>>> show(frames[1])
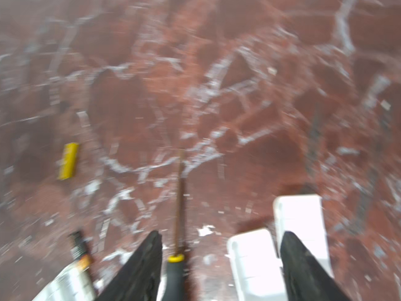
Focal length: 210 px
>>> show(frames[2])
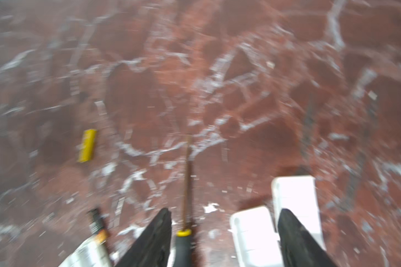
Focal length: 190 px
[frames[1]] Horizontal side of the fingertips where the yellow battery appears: left
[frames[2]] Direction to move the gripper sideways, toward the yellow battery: left.
